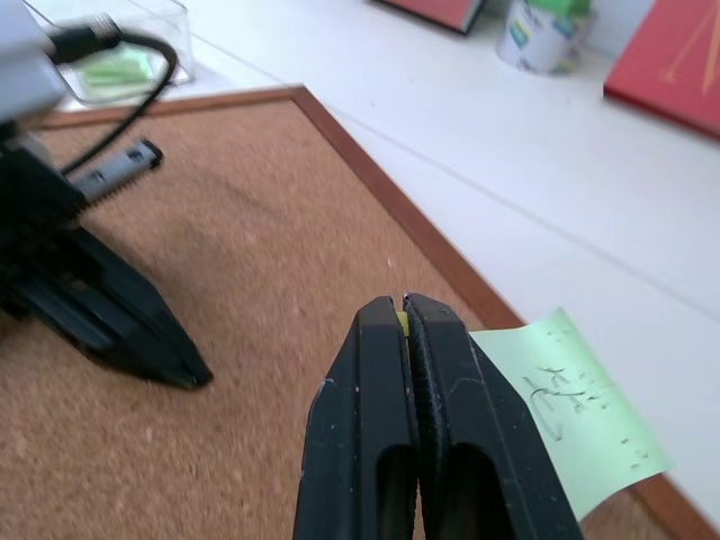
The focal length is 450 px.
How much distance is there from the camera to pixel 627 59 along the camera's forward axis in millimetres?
437

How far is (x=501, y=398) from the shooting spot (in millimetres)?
66

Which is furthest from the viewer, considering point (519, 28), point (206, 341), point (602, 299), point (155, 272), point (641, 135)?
point (519, 28)

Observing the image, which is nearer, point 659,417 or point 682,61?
point 659,417

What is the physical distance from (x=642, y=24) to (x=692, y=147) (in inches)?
5.33

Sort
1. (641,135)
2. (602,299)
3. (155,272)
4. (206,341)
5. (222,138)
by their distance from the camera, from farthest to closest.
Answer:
(641,135)
(222,138)
(602,299)
(155,272)
(206,341)

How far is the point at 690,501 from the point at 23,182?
0.27m

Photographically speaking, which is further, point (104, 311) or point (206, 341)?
point (206, 341)

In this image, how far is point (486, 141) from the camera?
356mm

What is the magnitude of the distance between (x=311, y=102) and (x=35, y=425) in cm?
28.3

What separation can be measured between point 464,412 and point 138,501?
0.431ft

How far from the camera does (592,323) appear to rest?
231mm

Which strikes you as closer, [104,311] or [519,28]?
[104,311]

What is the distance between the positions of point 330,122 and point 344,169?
0.201ft

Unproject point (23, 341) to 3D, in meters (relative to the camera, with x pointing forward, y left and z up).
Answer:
(0.178, 0.136, -0.030)

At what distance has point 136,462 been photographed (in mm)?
151

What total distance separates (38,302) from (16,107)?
2.78 inches

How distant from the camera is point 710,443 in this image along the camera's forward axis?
0.620ft

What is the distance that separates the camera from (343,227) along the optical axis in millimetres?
252

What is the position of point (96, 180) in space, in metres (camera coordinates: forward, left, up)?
(0.173, 0.103, 0.035)

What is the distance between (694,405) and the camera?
7.97 inches

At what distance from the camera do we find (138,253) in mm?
219

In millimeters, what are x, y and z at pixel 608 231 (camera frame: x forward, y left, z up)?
(292, -170, 25)
